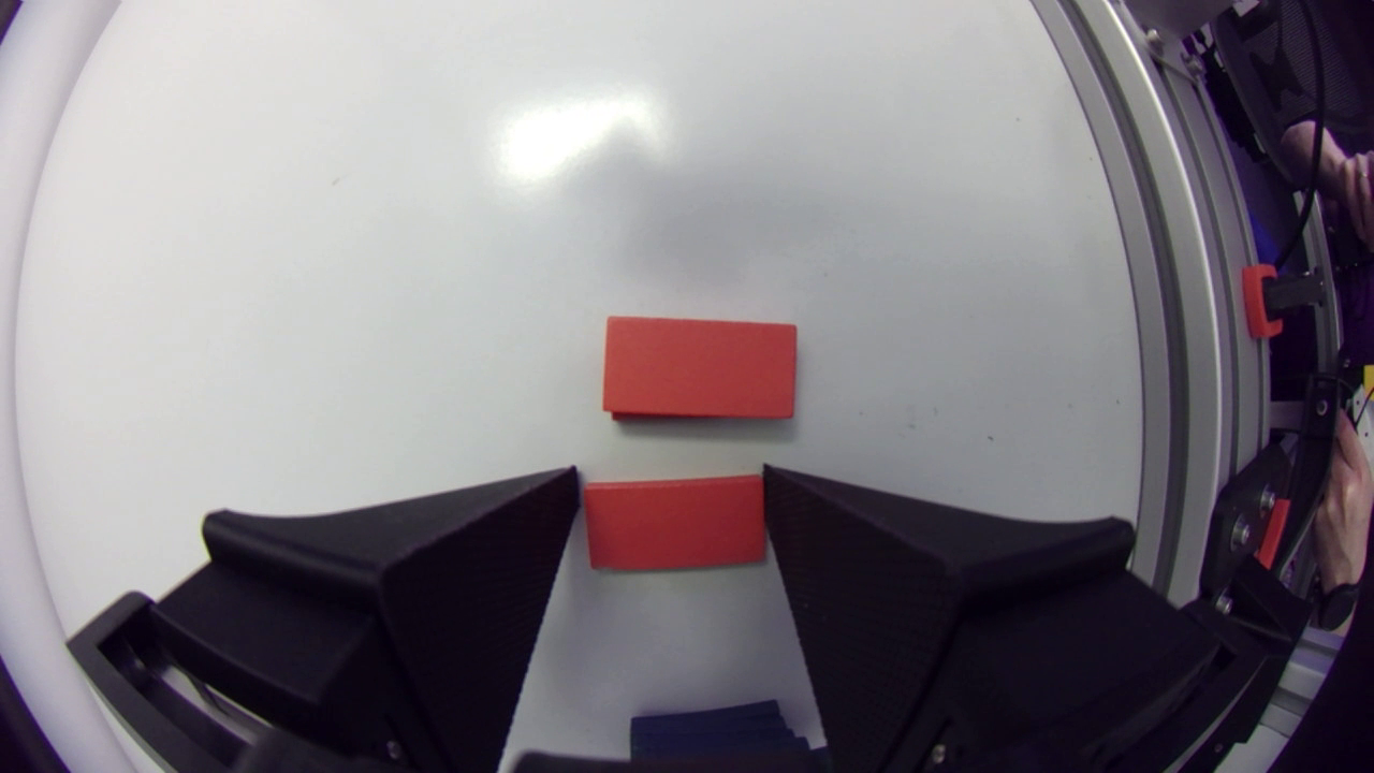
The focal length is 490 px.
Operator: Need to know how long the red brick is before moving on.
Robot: Roughly 43mm.
